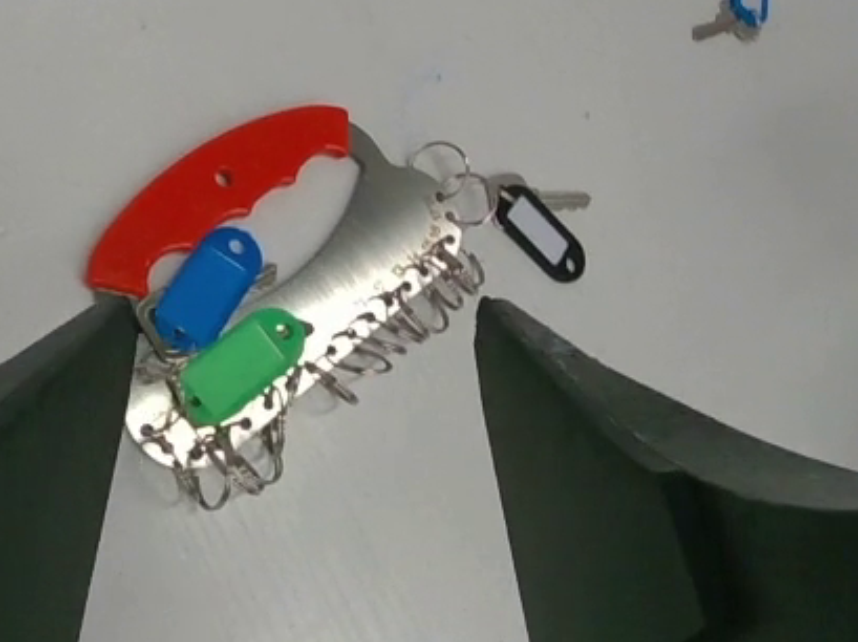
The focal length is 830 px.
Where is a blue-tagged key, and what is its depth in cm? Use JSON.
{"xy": [206, 290], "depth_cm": 26.9}
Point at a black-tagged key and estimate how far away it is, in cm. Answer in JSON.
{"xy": [542, 236], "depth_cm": 33.6}
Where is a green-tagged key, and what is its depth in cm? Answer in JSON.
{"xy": [246, 361], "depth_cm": 26.7}
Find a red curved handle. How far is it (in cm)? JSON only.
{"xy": [225, 183], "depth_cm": 29.1}
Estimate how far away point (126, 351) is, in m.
0.14
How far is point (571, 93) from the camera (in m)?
0.37
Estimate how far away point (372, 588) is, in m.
0.27
